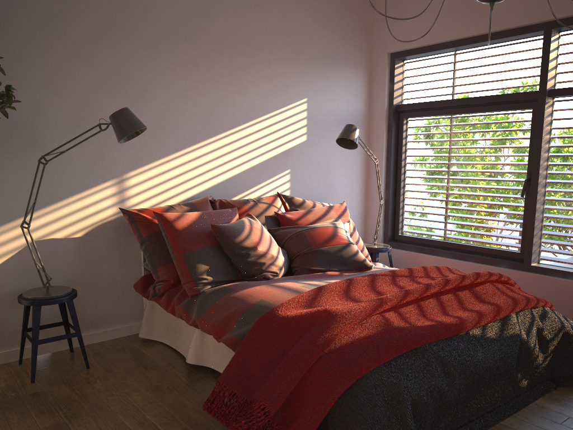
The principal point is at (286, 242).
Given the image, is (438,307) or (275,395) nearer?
(275,395)

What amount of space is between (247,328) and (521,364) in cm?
153

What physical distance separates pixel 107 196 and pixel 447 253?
3021mm

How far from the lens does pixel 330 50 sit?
4651 mm

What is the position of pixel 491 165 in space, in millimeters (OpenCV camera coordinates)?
(1794, -674, 4346)

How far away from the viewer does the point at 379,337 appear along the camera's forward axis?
2260 millimetres

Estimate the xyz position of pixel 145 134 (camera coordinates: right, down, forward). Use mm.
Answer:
(-1032, -789, 3618)

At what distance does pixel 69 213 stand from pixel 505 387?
9.51ft

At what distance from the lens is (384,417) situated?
1962 mm

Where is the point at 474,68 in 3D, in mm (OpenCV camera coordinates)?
(1662, -1532, 4372)

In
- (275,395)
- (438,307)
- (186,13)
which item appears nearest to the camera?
(275,395)

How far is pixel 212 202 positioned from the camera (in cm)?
385

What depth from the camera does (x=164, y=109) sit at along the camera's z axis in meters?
3.69

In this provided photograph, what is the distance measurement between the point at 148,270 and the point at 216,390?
5.09 feet

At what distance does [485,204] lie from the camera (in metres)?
4.42

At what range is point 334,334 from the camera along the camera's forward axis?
2.21 m

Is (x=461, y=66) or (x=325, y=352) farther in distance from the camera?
(x=461, y=66)

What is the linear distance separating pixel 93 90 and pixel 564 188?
11.8 feet

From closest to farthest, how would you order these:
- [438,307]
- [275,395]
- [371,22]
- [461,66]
[275,395], [438,307], [461,66], [371,22]

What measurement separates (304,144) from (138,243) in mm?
1811

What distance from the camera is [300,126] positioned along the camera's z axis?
453 centimetres

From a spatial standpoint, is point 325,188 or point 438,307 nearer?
point 438,307

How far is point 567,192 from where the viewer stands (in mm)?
3887
